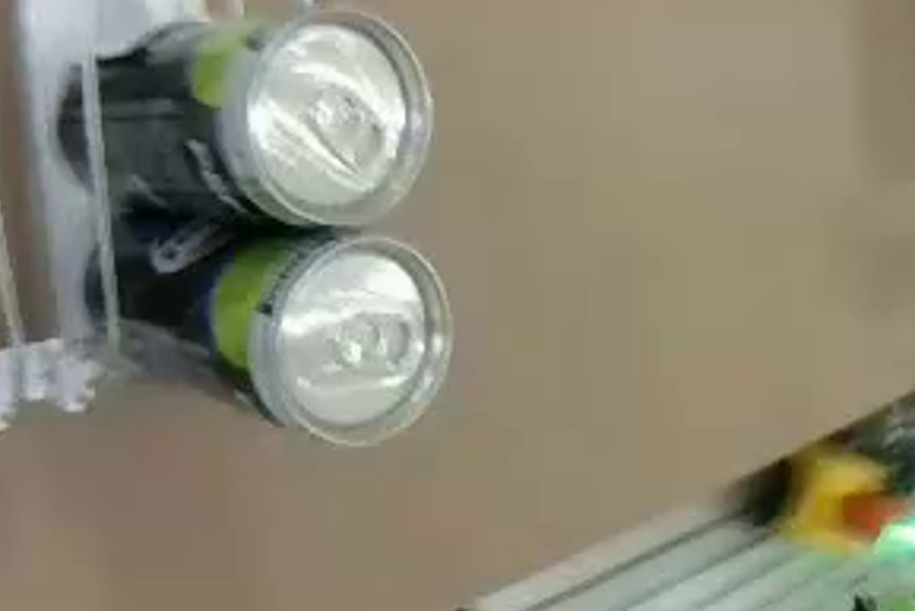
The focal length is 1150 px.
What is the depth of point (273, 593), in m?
0.45
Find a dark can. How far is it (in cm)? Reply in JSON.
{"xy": [292, 118], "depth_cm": 27.3}
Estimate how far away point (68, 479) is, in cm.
39.6
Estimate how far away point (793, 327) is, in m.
0.65
